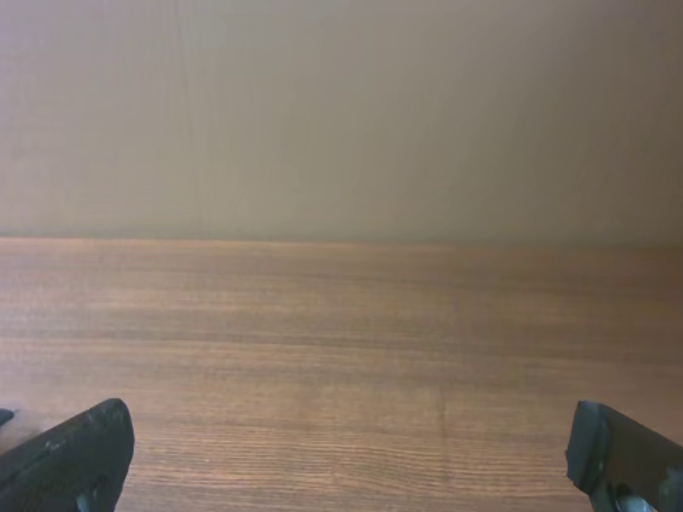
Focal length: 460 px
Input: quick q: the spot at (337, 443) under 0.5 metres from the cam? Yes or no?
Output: Yes
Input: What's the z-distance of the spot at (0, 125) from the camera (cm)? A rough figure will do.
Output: 61 centimetres
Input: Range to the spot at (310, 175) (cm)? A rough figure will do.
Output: 62 centimetres
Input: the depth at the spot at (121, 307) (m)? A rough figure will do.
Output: 0.49 metres
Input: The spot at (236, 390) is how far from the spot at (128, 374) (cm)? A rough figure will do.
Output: 10 centimetres
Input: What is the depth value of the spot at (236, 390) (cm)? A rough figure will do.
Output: 37 centimetres
